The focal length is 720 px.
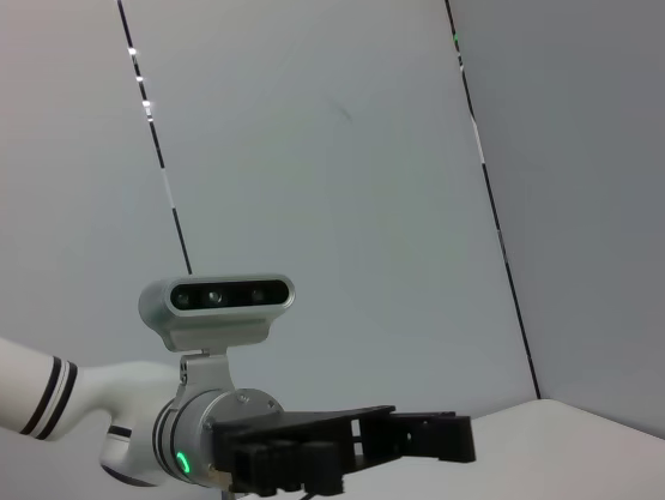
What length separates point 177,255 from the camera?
87.6cm

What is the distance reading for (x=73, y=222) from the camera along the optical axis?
84.5 cm

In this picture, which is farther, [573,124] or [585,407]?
[585,407]

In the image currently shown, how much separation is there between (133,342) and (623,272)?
55.4 centimetres

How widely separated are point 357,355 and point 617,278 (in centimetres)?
32.8

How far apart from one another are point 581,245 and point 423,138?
248 mm

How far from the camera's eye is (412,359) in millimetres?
948

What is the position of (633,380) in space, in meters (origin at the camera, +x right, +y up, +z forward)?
(0.320, -0.139, 0.787)

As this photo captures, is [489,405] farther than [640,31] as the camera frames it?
Yes

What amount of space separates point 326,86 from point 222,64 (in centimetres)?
13.2

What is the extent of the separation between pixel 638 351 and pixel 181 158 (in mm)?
556

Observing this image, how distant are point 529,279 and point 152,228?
18.74 inches

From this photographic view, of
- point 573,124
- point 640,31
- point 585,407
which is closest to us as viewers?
point 640,31

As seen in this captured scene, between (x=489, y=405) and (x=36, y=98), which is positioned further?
(x=489, y=405)

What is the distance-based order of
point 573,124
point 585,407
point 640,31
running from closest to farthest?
point 640,31, point 573,124, point 585,407

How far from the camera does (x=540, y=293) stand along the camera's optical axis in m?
0.918

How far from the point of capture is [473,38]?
3.010ft

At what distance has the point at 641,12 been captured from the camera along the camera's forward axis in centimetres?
65.1

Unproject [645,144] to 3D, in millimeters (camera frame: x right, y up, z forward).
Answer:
(291, 98, 686)

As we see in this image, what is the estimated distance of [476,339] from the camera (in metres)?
0.968

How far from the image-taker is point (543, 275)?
902 mm

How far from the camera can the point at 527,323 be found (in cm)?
96.5

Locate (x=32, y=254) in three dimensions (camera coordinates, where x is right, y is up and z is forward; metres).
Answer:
(-0.344, -0.005, 0.835)
